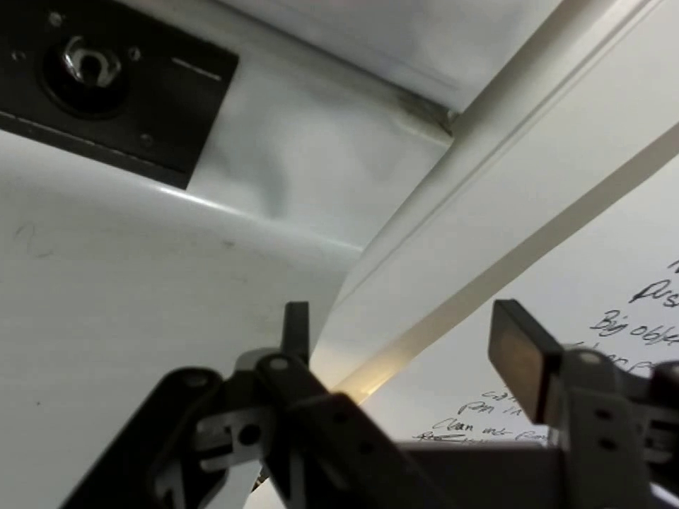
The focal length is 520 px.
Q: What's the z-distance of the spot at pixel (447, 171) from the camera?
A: 207 millimetres.
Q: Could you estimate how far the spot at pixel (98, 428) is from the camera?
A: 155 millimetres.
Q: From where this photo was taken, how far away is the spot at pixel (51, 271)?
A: 160 millimetres.
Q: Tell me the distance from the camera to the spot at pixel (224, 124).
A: 164 millimetres.
